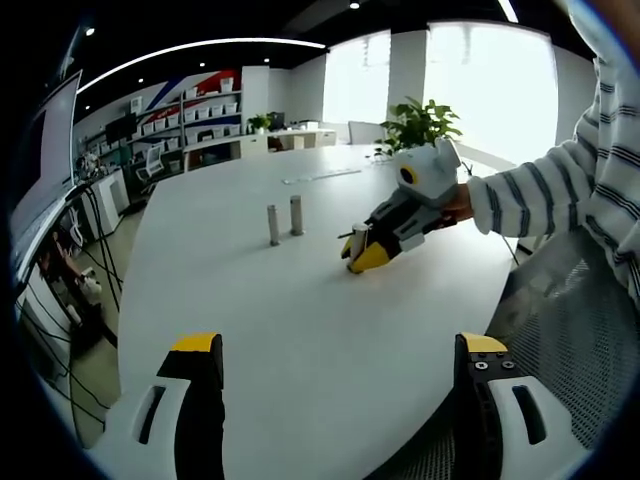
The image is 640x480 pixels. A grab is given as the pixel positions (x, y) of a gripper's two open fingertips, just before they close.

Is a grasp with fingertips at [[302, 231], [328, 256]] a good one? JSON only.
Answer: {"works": false, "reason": "misses"}

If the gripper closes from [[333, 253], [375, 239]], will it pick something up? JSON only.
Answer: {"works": true}

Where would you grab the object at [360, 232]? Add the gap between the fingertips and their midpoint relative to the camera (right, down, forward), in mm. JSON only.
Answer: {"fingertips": [[339, 251], [372, 242]], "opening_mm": 50, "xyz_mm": [27, 2, 270]}

